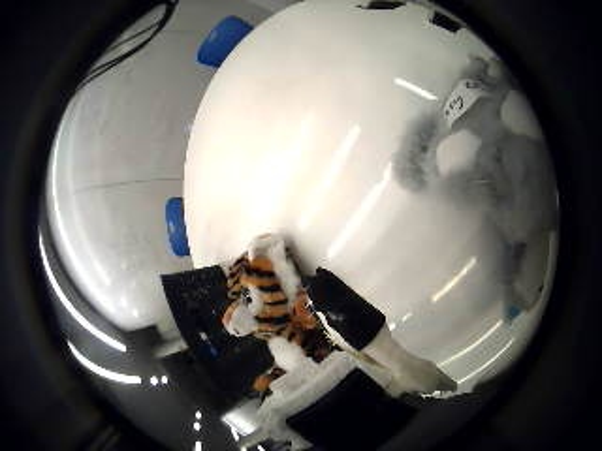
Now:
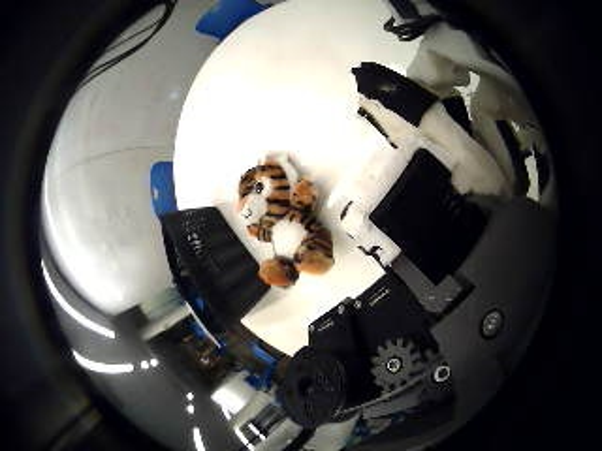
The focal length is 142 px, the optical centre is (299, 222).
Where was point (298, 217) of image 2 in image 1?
[299, 337]
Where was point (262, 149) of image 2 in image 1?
[258, 220]
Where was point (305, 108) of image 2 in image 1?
[306, 167]
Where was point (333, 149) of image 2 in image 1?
[352, 240]
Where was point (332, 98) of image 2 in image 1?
[346, 150]
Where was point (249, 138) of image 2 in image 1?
[243, 202]
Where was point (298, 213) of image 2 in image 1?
[299, 332]
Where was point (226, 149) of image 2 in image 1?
[224, 209]
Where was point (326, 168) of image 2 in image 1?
[341, 266]
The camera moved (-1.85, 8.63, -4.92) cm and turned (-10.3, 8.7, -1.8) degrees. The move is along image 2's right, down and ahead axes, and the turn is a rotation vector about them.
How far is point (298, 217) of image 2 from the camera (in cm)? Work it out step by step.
In image 1: (299, 337)
Lens distortion: too large to triangulate
Estimated depth ≈ 16.4 cm
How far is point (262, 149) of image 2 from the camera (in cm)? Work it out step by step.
In image 1: (258, 220)
Lens distortion: too large to triangulate
Estimated depth ≈ 21.7 cm
